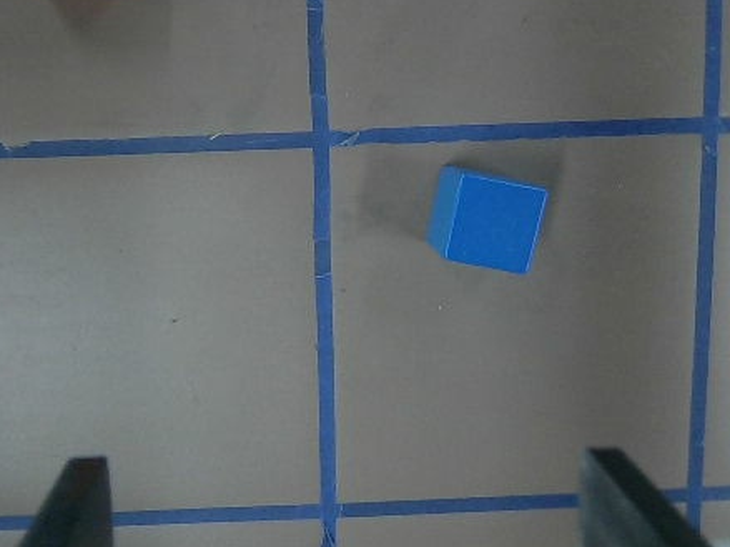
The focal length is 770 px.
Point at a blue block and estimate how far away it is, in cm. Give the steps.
Location: (488, 216)
Edge pixels: (434, 209), (538, 232)
Apparent span = √((538 − 434)² + (232 − 209)²) = 107 px
Actual span ≈ 6.0 cm
Distance from the camera = focal length × actual span / apparent span = 770 × 6.0 / 107 = 43.2 cm
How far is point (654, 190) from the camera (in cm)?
47.3
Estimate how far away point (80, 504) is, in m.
0.127
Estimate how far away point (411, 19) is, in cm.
45.8
